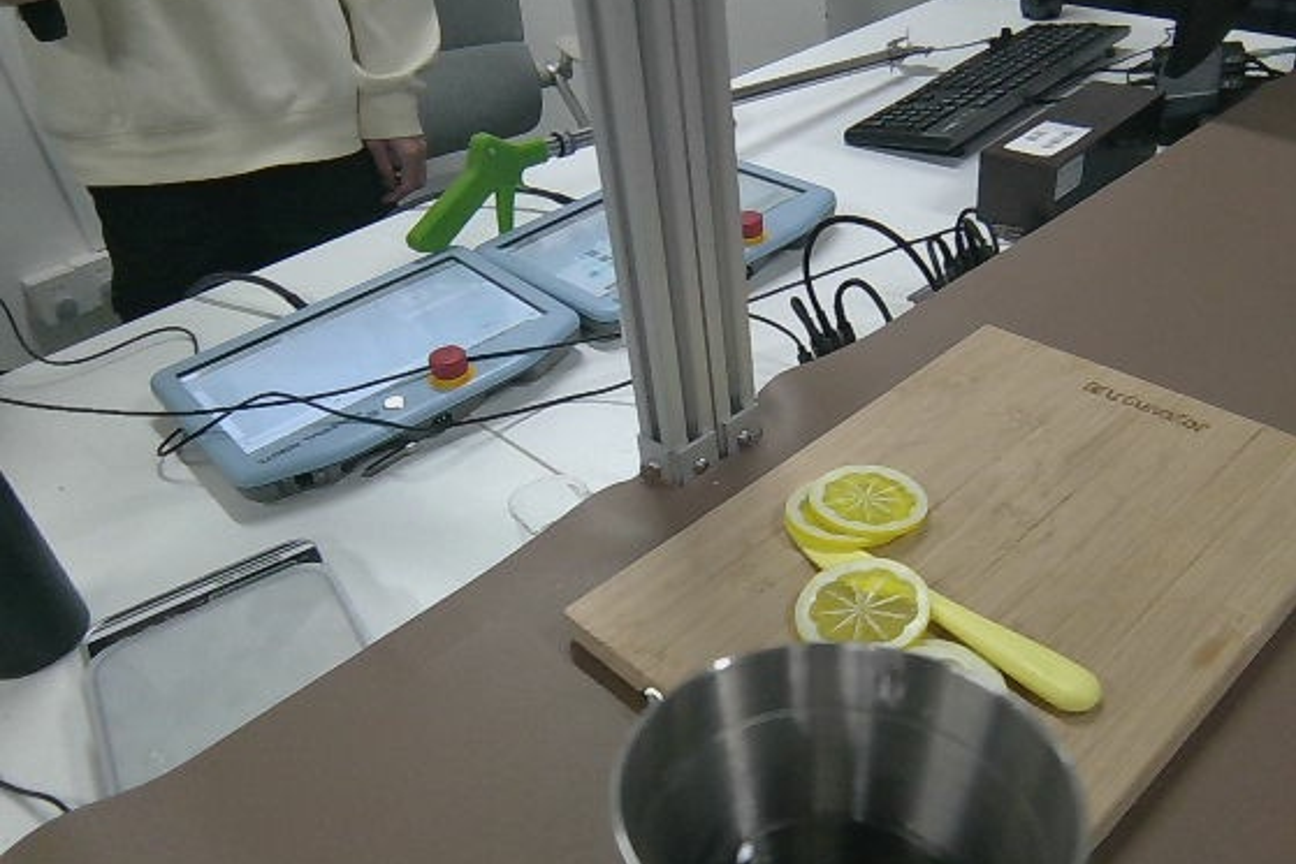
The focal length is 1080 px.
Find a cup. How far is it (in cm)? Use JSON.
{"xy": [852, 821], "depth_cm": 25.4}
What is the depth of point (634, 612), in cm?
48.8
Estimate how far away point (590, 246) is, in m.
1.01
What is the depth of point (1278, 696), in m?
0.45
